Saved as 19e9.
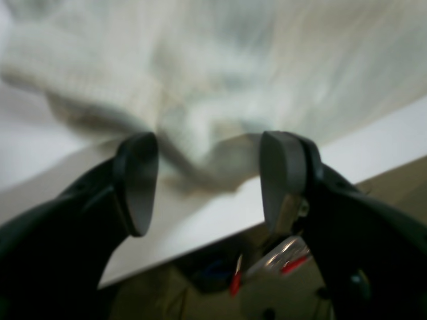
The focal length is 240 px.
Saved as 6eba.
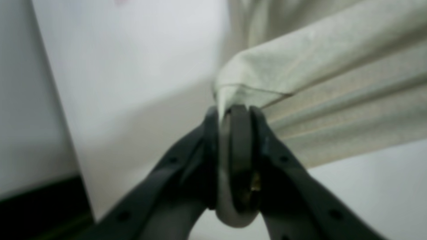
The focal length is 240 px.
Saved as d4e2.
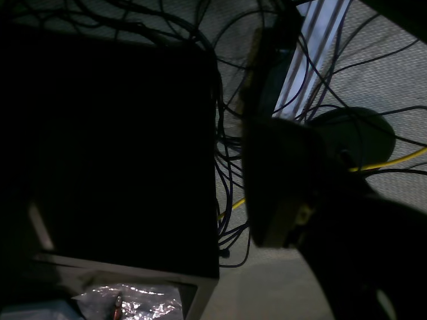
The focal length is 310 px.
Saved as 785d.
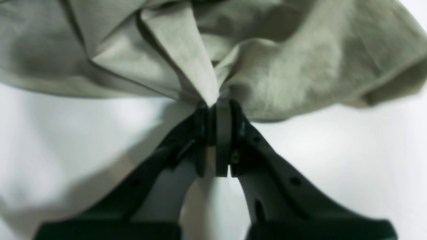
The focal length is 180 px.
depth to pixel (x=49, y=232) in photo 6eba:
108cm
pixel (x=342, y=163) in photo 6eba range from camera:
22cm
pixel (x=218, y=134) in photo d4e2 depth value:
73cm
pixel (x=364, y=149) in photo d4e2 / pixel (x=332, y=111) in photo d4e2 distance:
12cm
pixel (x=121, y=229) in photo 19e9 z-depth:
9cm
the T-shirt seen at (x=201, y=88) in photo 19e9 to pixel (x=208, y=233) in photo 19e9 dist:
9cm
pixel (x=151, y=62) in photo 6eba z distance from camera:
32cm
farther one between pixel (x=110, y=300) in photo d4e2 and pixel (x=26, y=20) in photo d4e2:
Pixel (x=26, y=20) in photo d4e2
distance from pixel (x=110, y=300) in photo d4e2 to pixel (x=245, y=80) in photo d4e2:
52cm
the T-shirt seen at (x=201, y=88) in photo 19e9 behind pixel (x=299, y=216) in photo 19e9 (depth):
4cm
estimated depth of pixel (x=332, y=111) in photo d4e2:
72cm
